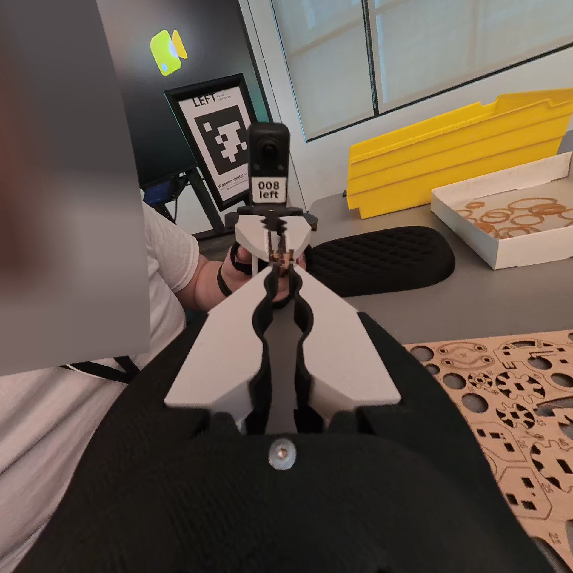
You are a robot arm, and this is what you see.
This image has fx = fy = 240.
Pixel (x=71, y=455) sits 22 centimeters from the camera.
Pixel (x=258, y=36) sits 215 centimeters from the camera.
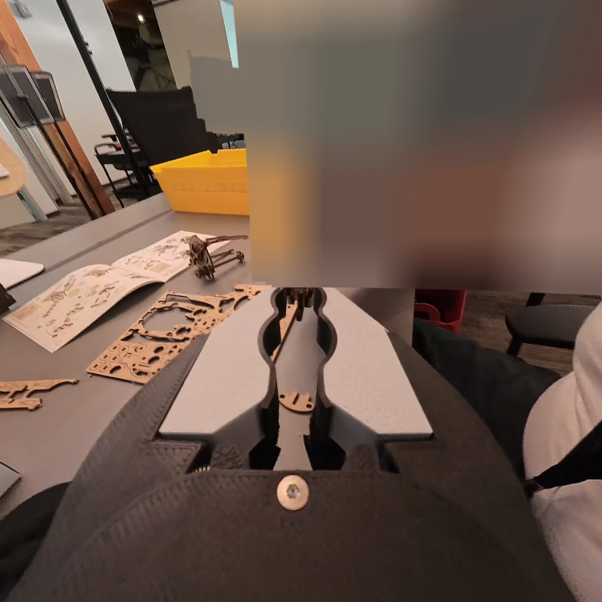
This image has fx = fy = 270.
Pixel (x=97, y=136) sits 418 centimeters from the camera.
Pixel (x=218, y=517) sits 5 centimeters from the camera.
